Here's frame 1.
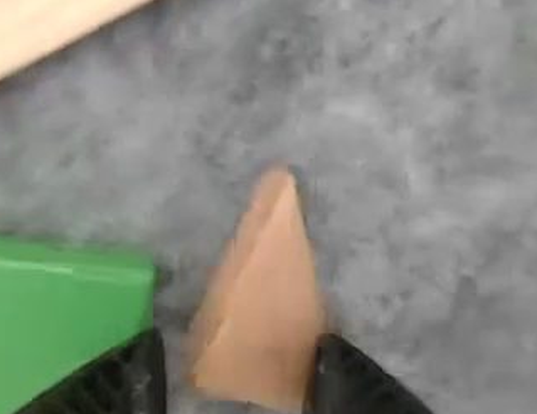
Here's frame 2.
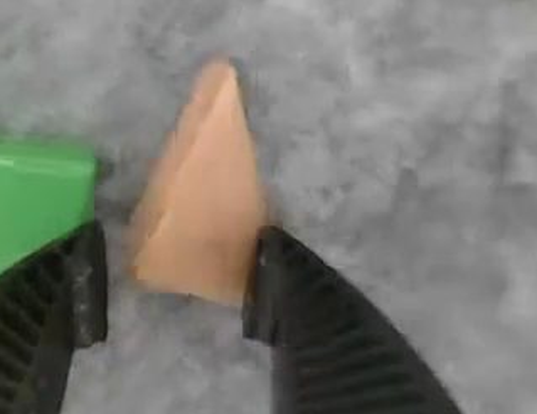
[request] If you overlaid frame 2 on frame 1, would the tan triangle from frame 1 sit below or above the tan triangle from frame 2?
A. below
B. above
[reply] A.
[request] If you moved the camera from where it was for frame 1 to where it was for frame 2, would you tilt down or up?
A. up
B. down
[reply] B.
